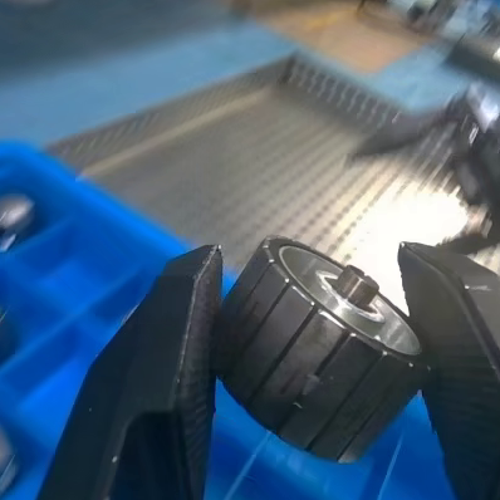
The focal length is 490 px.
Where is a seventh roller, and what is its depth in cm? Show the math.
Position in the image: (326, 347)
Endpoints: (230, 292), (400, 410)
Apparent size = sqrt((400 - 230)**2 + (410 - 292)**2) = 207 px
Physical size ~ 3.6 cm
Depth = focal length * physical size / apparent size = 490 * 3.6 / 207 = 8.5 cm
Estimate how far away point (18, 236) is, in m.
0.303
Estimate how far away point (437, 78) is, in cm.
80.5
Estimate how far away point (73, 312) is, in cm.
25.4
